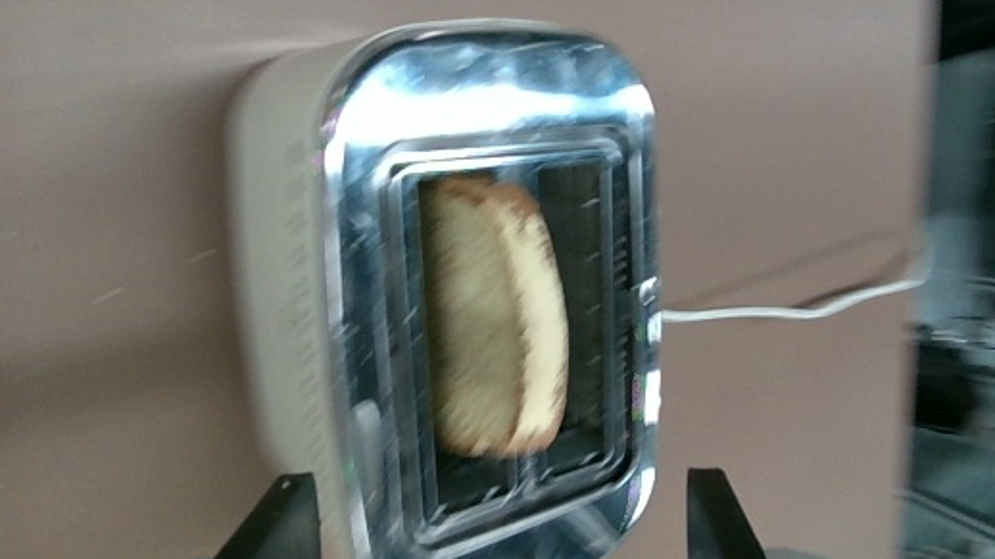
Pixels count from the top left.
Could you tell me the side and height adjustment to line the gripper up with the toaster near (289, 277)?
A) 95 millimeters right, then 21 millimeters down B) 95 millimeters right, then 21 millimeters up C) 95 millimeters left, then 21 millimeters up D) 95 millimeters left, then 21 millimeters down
C
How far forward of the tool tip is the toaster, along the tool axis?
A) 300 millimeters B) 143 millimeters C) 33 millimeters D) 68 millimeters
B
